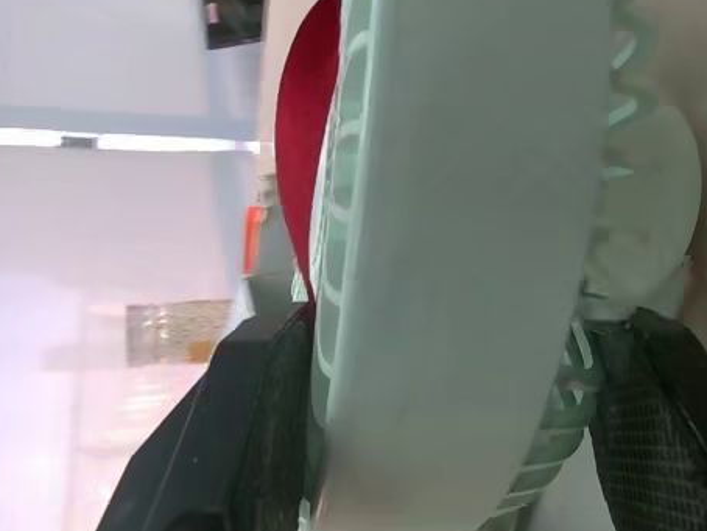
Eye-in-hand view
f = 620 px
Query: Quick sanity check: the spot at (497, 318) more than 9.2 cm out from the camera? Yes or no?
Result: No
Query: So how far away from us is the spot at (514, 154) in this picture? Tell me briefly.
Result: Maybe 6.0 cm.
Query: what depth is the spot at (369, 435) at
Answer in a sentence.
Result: Its depth is about 7.0 cm.
